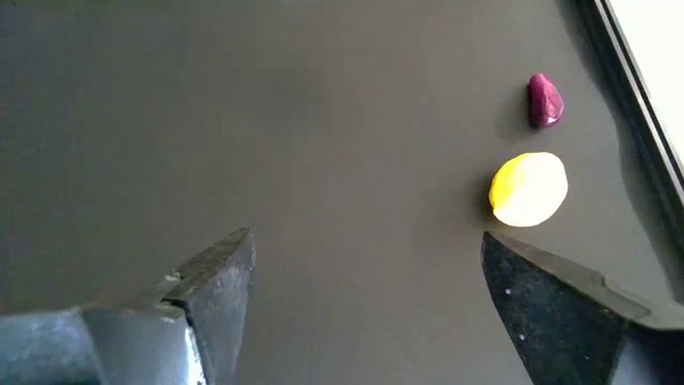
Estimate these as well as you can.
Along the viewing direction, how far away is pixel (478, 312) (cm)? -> About 25.7 centimetres
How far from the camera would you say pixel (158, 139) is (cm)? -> About 26.2 centimetres
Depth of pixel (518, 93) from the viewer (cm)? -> About 33.1 centimetres
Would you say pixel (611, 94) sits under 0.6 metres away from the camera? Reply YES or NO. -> YES
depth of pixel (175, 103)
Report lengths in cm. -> About 27.4 centimetres
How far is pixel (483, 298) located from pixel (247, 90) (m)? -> About 0.251 metres
